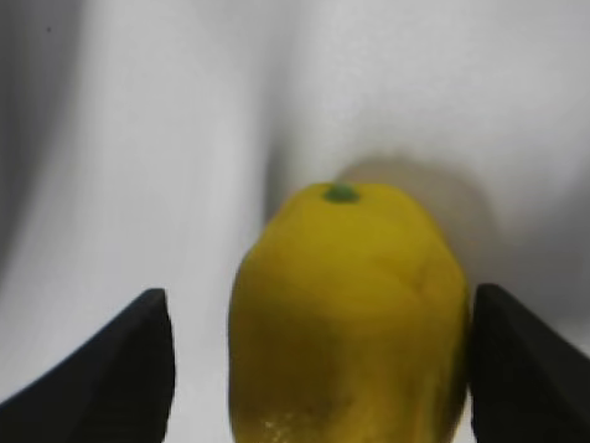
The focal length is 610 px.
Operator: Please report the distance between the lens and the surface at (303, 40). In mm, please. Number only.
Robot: 128
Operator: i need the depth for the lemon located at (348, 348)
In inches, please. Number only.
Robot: 3.9
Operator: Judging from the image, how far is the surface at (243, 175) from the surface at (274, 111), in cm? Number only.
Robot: 1.8
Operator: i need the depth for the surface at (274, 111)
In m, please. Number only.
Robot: 0.137
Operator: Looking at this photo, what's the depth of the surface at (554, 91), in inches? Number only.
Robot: 4.4
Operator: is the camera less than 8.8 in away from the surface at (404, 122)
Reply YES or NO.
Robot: YES.
